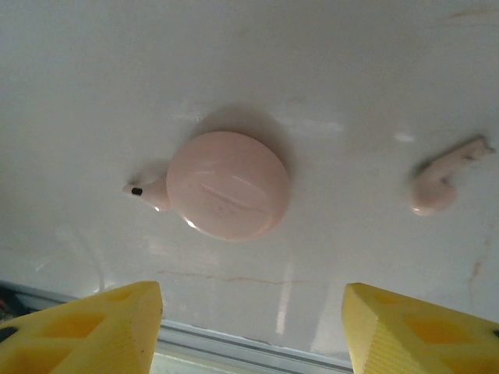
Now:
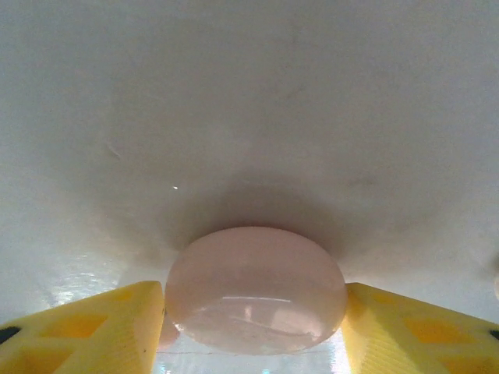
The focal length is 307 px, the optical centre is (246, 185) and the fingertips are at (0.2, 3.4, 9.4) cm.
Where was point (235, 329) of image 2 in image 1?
[205, 201]
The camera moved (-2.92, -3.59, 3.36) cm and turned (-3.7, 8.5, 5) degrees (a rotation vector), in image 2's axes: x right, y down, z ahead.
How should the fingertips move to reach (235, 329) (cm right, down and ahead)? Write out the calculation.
Same point in image 1: (205, 201)
Lens distortion: small
Without the rotation = (205, 201) rotated by (3.7, -8.5, -5) degrees = (158, 187)
Parallax in y = 187 - 329 = -142 px
Pixels from centre = 187 - 185 = 2 px
Depth = (focal length × move down - pixels from centre × move ahead) / parallax = (307 × (-3.59) - 2 × 3.36) / (-142) = (-1102.13 - 6.72) / (-142) = -1108.85 / (-142) = 7.8 cm
Right of the camera = (x - centre x) × depth / focal length = (235 - 246) × 7.8 / 307 = -0.3 cm
Down from the camera = (y - centre y) × depth / focal length = (329 - 185) × 7.8 / 307 = 3.7 cm
From the fingertips = (right, down, depth) - fingertips = (-0.3, 3.7, 7.8) - (0.2, 3.4, 9.4) = (-0.5, 0.3, -1.6) cm
Between the fingers? yes
